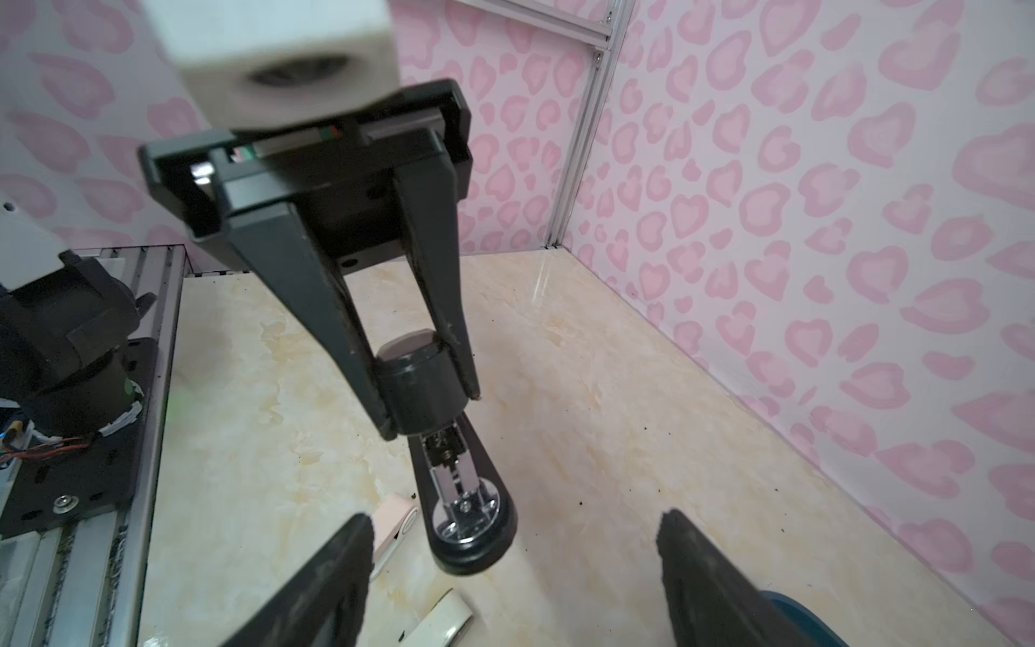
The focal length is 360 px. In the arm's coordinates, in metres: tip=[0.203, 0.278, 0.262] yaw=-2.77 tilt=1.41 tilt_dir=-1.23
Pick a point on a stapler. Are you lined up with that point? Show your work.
Stapler: at (465, 504)
Going straight down, the gripper lands: below the image
Offset right in the image ≈ -0.010 m
Offset up in the image ≈ 0.025 m
Image right, in the arm's axes = (cos(yaw), sin(yaw)) = (cos(-2.77), sin(-2.77)) = (-0.932, -0.363)
Image up, in the arm's axes = (-sin(yaw), cos(yaw)) = (0.363, -0.932)
Move = offset right * image right + offset up * image up = -0.010 * (-0.932, -0.363) + 0.025 * (0.363, -0.932) = (0.018, -0.020) m
Goal = tip + move = (0.203, 0.278) + (0.018, -0.020) = (0.221, 0.258) m
Length of the move = sqrt(0.018^2 + (-0.020)^2) = 0.027 m
Lined up (within 0.02 m)? 0.027 >= 0.02, so no
